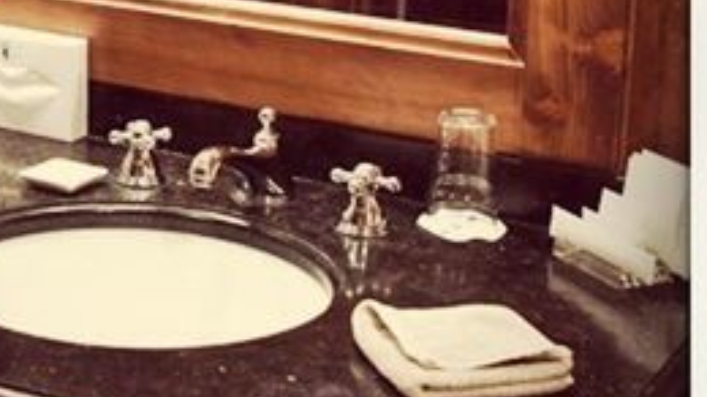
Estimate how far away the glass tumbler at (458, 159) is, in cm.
150.9
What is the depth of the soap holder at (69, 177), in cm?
162.1
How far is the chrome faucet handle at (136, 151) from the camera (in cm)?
162.8
